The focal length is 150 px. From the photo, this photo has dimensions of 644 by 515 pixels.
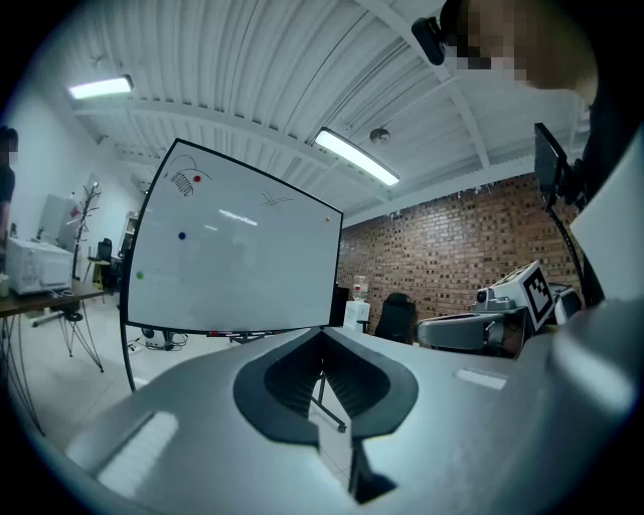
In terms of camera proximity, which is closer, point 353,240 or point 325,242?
point 325,242

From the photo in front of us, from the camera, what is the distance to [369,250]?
2.855 metres

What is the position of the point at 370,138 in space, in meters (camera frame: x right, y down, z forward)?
(0.472, -1.155, 1.251)

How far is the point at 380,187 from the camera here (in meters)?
2.604

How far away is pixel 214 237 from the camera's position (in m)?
0.630

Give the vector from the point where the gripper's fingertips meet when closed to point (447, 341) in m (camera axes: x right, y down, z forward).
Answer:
(0.120, 0.036, 0.008)

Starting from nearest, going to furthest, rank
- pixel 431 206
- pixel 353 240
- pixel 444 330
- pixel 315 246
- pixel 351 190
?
pixel 444 330, pixel 315 246, pixel 431 206, pixel 351 190, pixel 353 240

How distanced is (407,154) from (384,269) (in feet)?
5.955

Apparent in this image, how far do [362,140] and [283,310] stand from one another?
81.08 inches

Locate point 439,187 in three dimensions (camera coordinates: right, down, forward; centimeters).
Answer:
(174.1, -101.0, 184.6)

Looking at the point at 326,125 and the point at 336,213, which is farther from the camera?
the point at 326,125

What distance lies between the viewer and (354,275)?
3081 mm

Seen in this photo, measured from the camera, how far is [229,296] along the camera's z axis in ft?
2.171

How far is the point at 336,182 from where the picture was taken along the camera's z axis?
2697 mm

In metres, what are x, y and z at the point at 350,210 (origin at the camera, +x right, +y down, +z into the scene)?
(0.681, -1.090, 3.631)

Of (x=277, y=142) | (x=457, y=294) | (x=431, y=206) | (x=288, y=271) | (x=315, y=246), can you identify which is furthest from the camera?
(x=431, y=206)

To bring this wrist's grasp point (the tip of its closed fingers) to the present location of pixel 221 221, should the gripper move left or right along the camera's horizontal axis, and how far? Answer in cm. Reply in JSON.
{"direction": "left", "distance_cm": 49.9}

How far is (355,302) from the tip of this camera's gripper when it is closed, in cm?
250.5

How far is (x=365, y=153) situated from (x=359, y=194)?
5.173 feet

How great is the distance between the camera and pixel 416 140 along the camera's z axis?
1.470 m

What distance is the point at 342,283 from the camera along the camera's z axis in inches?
132.02

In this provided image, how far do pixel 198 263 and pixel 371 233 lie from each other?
2815 mm

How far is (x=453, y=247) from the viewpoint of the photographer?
159.6 cm

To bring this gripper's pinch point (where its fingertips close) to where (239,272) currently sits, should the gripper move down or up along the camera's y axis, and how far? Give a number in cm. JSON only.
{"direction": "down", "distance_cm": 3.3}

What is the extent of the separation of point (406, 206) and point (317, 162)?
160.4 cm

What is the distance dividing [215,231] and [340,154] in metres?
1.483

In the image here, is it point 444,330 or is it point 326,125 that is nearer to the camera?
point 444,330
